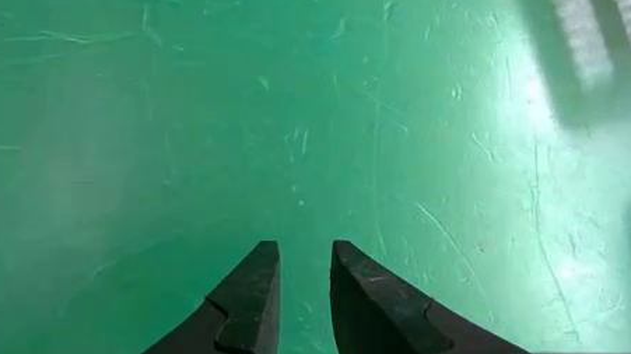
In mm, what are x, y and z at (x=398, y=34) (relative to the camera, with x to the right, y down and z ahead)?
(31, -55, 181)

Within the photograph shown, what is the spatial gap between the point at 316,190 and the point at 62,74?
87mm

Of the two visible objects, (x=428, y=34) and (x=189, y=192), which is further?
(x=428, y=34)

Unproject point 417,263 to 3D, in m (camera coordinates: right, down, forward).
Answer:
(0.035, 0.031, 0.163)

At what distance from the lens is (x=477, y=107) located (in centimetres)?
18.9

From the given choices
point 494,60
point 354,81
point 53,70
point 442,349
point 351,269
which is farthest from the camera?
point 494,60

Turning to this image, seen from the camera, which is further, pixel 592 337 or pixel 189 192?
pixel 592 337

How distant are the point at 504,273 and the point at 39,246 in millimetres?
159

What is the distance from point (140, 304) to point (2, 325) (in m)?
0.035

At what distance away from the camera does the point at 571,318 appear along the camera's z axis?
0.608 feet

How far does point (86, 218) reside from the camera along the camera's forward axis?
12.4cm

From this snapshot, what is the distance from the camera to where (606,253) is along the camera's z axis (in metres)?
0.200

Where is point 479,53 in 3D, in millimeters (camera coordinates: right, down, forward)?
(66, -50, 195)

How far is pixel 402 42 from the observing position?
181 mm

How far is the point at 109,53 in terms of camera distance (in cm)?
13.6

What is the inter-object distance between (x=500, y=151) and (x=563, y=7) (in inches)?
3.33

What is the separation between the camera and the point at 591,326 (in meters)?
0.188

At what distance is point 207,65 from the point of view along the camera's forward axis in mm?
148

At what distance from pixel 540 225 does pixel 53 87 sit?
18.2cm

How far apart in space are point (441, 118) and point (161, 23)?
0.108 metres

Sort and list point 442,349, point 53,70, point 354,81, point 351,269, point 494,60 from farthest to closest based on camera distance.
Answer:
point 494,60
point 354,81
point 53,70
point 351,269
point 442,349

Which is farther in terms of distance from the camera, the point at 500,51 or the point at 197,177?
the point at 500,51

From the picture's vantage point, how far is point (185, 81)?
14.3 cm
